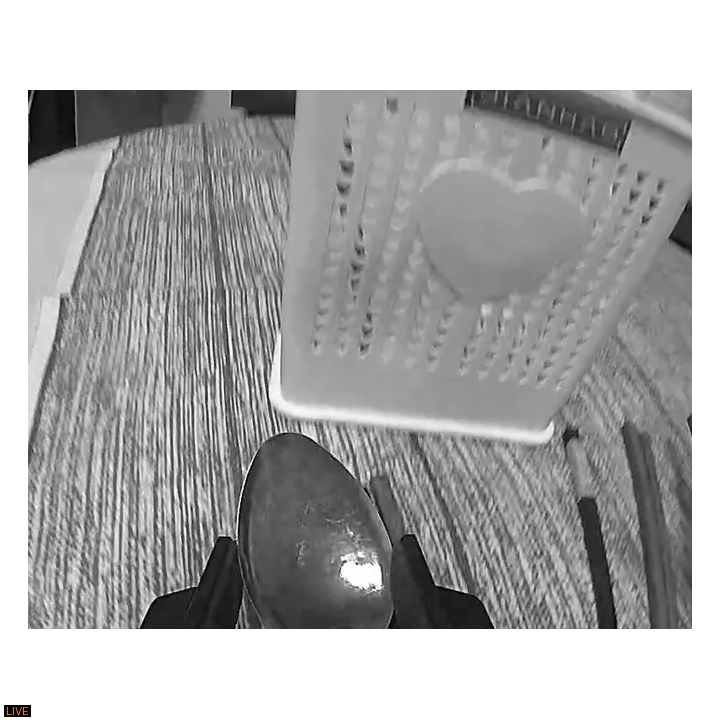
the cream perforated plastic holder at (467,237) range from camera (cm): 16
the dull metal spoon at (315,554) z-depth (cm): 11
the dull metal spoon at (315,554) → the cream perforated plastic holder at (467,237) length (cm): 11
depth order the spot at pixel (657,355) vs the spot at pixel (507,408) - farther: spot at pixel (657,355)
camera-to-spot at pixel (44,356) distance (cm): 21
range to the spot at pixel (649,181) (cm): 14
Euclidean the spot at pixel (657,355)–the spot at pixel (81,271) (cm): 37
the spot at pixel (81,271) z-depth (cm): 27
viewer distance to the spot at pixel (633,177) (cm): 14
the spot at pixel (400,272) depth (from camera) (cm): 17
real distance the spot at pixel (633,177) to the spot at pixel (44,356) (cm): 25
